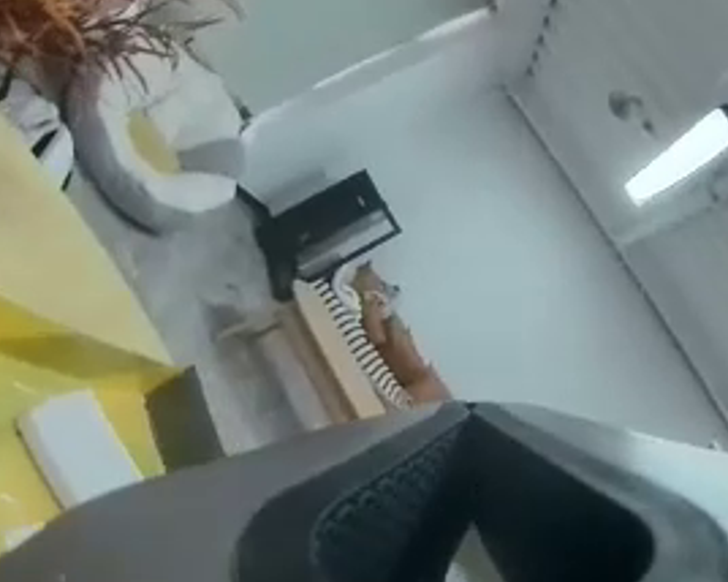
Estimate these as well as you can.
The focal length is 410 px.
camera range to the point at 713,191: 1.70 m.
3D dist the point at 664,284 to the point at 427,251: 2.13 m.
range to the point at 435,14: 2.46 m.
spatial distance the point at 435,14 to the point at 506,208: 1.72 m.
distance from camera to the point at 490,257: 3.34 m.
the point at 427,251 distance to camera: 3.43 m.
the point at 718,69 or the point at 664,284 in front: The point at 718,69.
